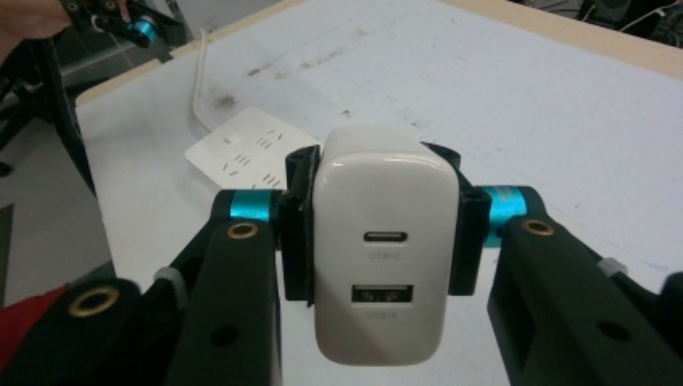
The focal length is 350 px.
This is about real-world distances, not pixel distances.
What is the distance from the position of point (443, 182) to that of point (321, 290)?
4.0 centimetres

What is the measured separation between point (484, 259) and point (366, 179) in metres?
0.19

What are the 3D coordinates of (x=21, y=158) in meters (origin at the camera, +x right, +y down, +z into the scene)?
(-1.672, -0.179, 1.821)

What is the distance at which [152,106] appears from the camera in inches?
18.01

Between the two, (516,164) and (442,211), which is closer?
(442,211)

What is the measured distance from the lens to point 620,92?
323mm

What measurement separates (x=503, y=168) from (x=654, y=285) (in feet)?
0.41

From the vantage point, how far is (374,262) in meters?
0.09

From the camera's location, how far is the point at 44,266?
1.31m

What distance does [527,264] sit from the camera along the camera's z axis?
6.7 cm

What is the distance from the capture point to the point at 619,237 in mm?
235

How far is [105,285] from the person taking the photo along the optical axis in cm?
6.0

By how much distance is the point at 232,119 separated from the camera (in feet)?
1.16

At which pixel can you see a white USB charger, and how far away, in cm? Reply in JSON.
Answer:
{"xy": [384, 248], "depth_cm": 8.5}

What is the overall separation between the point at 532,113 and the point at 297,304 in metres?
0.27

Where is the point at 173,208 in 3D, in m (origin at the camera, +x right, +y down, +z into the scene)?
(-0.158, 0.015, 0.330)

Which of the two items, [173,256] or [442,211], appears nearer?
[442,211]

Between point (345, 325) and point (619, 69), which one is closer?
point (345, 325)
